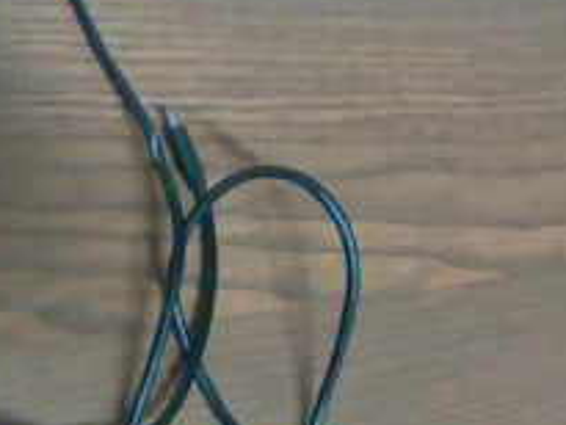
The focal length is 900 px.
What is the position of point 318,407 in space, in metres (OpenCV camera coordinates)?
(0.013, 0.074, 0.341)

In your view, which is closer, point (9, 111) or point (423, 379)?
point (9, 111)

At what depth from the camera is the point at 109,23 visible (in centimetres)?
36.1

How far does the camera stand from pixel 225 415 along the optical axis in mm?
322

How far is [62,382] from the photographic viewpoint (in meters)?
0.30

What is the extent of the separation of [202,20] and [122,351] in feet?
0.48

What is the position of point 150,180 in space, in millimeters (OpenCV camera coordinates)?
(-51, -12, 344)

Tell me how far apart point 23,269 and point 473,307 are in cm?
19.5

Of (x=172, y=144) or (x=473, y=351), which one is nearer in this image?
(x=172, y=144)

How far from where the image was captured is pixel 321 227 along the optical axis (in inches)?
14.68

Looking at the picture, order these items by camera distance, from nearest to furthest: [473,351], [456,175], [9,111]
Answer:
[9,111]
[473,351]
[456,175]

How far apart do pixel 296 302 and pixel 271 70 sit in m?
0.10

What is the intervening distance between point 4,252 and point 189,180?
3.11 inches

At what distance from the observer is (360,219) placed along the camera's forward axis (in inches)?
15.08

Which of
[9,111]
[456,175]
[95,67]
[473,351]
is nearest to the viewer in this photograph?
[9,111]

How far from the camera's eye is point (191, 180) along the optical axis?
35.0 cm

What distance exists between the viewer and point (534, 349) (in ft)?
1.32

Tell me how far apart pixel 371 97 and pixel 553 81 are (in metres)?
0.11

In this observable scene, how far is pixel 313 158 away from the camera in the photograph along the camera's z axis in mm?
383

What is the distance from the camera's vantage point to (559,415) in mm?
396

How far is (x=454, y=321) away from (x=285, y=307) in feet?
0.26

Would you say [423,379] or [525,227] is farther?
[525,227]

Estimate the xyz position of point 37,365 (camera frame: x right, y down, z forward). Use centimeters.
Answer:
(-8.4, 5.3, 29.9)
